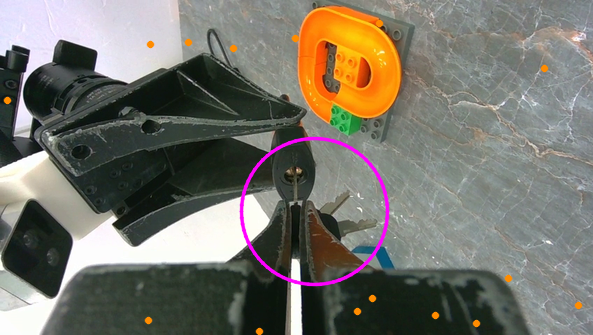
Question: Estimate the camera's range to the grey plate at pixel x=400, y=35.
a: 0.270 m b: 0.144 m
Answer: a

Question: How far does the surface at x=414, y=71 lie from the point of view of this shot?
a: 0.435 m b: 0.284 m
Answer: b

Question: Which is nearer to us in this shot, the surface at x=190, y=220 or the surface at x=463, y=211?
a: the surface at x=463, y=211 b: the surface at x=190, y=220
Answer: a

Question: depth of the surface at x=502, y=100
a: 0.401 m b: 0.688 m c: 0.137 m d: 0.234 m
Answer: d

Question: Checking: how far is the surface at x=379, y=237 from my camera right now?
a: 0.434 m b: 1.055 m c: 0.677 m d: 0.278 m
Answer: a

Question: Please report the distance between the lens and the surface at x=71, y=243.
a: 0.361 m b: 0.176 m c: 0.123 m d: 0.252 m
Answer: b

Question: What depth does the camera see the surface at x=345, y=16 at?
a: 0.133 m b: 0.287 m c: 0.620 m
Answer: b

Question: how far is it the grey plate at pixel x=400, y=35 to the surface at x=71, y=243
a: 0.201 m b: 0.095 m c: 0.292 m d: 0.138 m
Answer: c

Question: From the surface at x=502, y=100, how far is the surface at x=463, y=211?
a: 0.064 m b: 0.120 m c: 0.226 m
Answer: b

